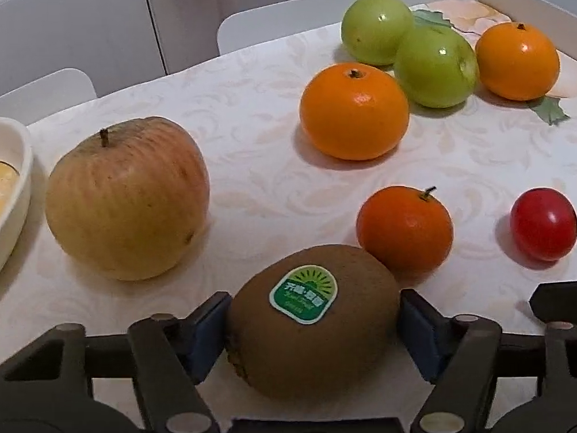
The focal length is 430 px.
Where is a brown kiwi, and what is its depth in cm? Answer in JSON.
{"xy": [316, 322], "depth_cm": 12.1}
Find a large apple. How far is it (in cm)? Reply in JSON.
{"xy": [127, 198], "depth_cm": 14.4}
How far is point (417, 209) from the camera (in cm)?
16.0
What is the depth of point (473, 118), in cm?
25.5
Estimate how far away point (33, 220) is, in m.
0.212
